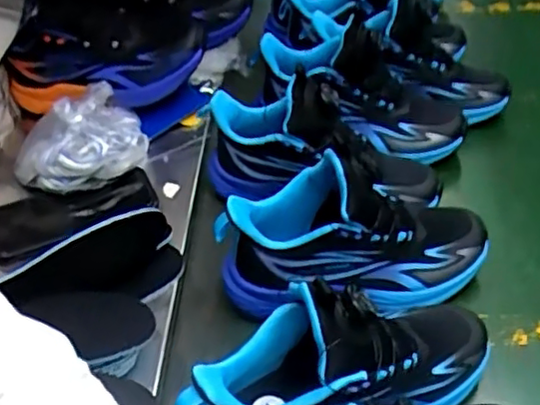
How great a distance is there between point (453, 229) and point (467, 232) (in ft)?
0.040

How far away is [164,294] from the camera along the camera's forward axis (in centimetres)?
58.3

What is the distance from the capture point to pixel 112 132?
0.691 m

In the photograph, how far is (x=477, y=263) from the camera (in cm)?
57.5

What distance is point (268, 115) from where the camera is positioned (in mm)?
632

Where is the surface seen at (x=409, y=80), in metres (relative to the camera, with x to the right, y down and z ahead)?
(0.159, -0.139, 0.753)

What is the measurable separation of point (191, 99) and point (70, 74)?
0.141m

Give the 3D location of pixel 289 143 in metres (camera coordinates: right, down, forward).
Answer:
(0.018, -0.054, 0.607)

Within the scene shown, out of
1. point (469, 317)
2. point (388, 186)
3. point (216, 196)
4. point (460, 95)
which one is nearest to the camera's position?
point (469, 317)

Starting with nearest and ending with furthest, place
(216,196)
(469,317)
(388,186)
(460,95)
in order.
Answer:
(469,317), (388,186), (216,196), (460,95)

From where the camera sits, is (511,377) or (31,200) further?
(31,200)

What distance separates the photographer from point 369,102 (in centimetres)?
70.4

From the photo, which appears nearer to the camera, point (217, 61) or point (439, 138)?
point (439, 138)

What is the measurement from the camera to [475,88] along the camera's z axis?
75.3 centimetres

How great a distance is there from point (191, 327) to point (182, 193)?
162 mm

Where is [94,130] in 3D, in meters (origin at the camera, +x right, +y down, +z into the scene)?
(-0.186, -0.076, 0.688)

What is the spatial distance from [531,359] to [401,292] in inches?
4.61

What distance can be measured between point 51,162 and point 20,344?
437 mm

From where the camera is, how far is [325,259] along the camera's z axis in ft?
1.737

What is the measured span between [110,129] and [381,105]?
0.291 meters

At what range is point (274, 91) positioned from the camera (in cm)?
73.2

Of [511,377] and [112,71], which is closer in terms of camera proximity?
[511,377]

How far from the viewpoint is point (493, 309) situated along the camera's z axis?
0.569 m
